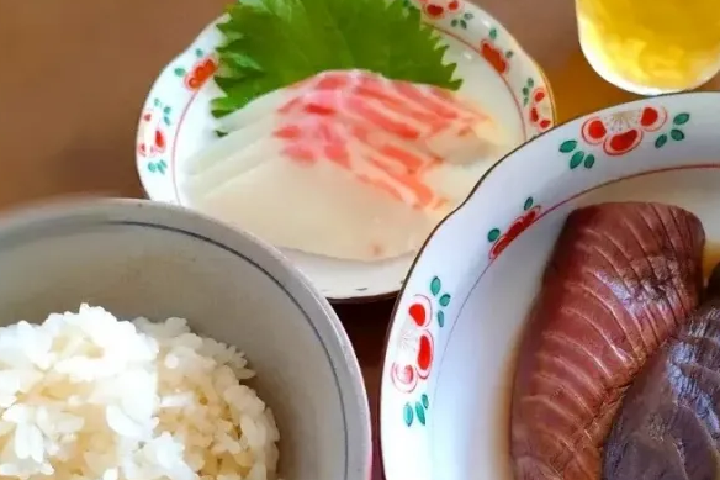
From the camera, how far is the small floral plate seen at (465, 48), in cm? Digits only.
48.5
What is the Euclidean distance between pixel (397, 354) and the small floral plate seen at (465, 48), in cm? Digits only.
15.9
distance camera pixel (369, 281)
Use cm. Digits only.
42.4
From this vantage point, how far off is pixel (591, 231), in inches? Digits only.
15.5
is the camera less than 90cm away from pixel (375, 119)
yes
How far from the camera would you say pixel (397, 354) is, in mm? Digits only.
358
